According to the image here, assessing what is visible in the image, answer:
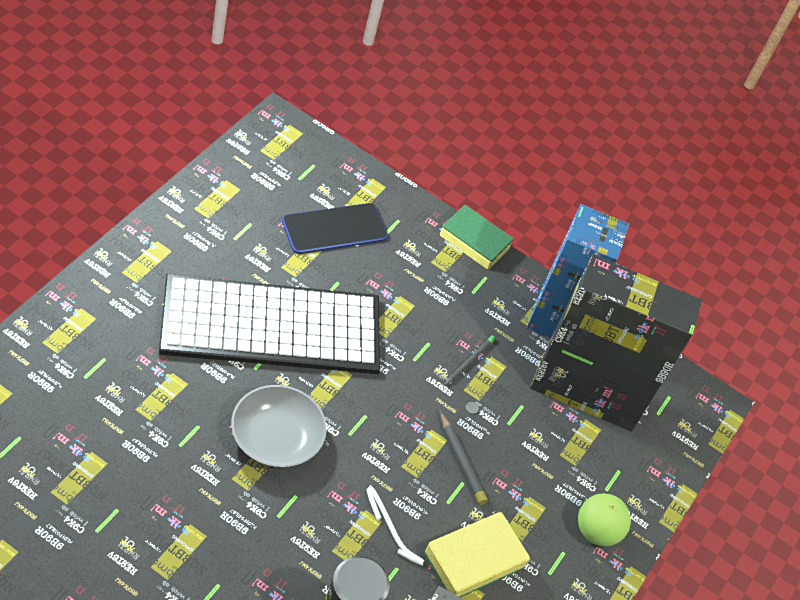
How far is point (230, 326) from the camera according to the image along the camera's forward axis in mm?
1903

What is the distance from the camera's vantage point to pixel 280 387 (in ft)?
6.06

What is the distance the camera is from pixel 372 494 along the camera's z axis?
5.913ft

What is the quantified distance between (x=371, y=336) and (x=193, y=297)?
252mm

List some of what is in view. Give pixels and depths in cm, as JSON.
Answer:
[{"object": "keyboard", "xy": [270, 324], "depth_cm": 191.7}, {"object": "bowl", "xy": [278, 425], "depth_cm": 183.8}]

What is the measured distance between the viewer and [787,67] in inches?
148.11

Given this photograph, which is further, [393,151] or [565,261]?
[393,151]

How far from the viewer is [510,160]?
131.65 inches

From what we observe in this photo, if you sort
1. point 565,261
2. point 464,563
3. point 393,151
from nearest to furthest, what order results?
point 464,563 → point 565,261 → point 393,151

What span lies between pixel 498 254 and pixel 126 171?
4.221 feet

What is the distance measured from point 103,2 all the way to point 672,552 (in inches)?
73.55

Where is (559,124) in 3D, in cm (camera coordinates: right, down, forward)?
(39.6, -43.5, 345.2)

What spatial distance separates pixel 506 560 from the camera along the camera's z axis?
1.76 meters

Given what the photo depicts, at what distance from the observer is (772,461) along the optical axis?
9.717 feet

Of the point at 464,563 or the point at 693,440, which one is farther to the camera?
the point at 693,440

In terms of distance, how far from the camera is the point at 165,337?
1.87m

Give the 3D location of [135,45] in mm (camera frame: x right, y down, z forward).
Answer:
(-632, -608, 3326)

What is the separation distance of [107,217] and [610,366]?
148.1cm
